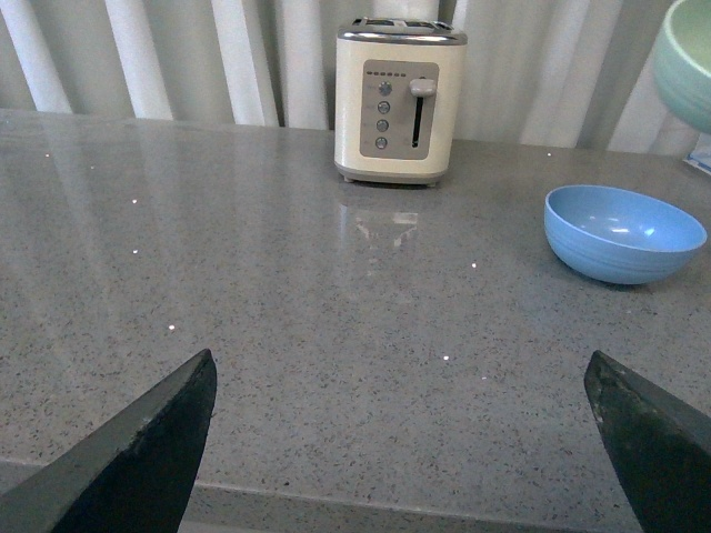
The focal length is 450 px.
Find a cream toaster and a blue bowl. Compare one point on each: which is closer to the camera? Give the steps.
Cream toaster: at (398, 67), depth ≈ 49.9 cm
Blue bowl: at (606, 244), depth ≈ 36.3 cm
Comparison: 36.3 < 49.9
Closer: blue bowl
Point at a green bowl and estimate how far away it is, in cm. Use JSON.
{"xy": [674, 83], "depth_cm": 27.1}
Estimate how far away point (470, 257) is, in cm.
44.8
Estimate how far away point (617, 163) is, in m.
0.725
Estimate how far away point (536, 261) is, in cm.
44.3
